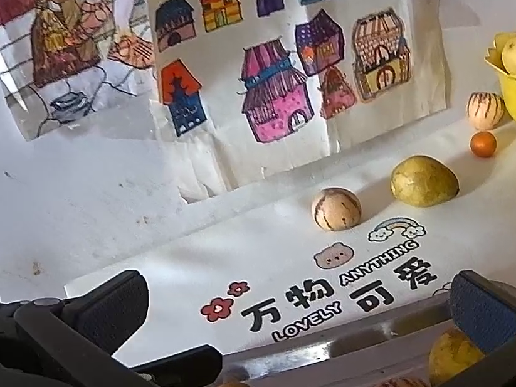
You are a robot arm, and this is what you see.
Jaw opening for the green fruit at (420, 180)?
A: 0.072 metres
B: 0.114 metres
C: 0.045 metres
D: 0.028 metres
A
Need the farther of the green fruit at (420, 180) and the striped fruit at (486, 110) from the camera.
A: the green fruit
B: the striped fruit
B
